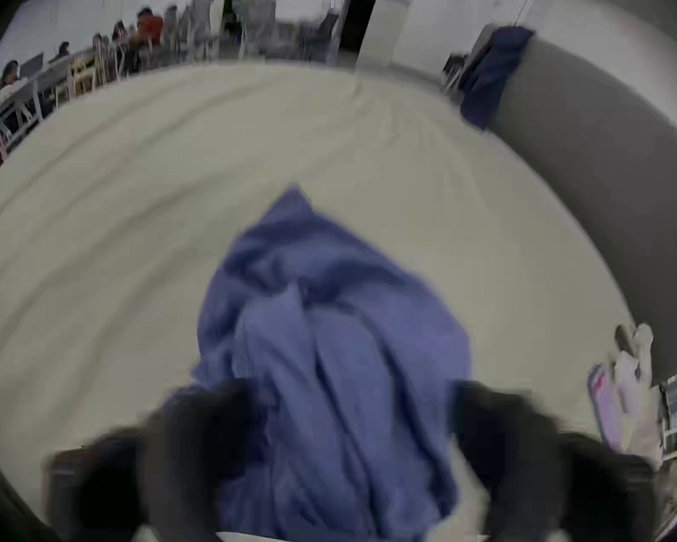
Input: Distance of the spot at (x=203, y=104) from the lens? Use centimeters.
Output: 39.1 centimeters.
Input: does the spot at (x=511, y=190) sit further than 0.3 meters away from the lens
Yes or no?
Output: Yes.
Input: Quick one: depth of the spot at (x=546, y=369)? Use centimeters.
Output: 19.0 centimeters.
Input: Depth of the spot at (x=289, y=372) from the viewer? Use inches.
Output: 3.7 inches.
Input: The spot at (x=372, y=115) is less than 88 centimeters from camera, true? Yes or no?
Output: Yes.
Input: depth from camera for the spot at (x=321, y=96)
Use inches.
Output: 19.8 inches.
